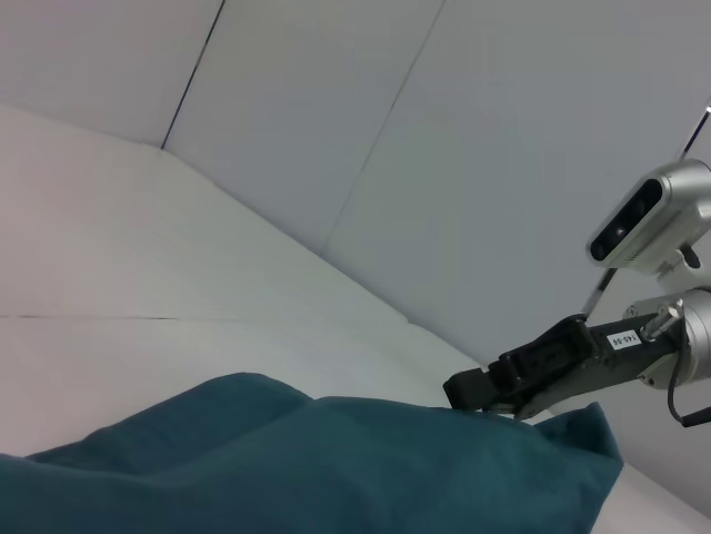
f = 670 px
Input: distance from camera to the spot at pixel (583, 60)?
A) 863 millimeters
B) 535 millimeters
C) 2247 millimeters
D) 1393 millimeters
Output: A)
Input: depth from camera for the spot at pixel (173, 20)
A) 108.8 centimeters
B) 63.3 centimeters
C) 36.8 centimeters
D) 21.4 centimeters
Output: A)
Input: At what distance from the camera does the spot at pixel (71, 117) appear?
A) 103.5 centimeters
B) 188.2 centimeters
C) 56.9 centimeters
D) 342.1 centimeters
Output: A)
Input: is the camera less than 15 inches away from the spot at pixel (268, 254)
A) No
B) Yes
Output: A)
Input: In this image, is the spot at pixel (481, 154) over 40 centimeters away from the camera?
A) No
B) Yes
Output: B)
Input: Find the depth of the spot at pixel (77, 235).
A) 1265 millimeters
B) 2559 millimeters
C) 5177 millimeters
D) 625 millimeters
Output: D)
